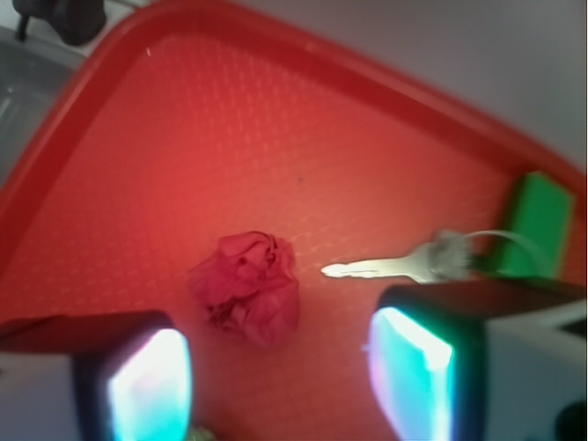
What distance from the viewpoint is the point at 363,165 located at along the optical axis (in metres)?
0.16

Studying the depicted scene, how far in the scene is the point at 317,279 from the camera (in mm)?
153

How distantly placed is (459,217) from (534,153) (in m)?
0.05

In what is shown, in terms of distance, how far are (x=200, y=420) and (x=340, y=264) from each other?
0.10 metres

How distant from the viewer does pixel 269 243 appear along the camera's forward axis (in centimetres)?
15.5

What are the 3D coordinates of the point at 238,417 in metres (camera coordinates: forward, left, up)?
(0.143, 0.020, -0.093)

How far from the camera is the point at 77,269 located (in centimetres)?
15.6

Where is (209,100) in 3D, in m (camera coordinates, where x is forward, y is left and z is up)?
(0.171, 0.039, 0.071)

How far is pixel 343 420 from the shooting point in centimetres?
14.1

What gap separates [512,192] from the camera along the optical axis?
0.512 ft

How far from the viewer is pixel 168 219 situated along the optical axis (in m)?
0.16

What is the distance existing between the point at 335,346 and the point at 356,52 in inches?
6.16

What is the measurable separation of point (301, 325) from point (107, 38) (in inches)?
7.72

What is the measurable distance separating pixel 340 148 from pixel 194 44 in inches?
4.28

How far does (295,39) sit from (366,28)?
4.8cm

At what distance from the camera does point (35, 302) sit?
0.501ft

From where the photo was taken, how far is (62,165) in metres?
0.17

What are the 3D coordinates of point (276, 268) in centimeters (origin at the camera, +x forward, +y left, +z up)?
(15.2, 0.2, -2.2)
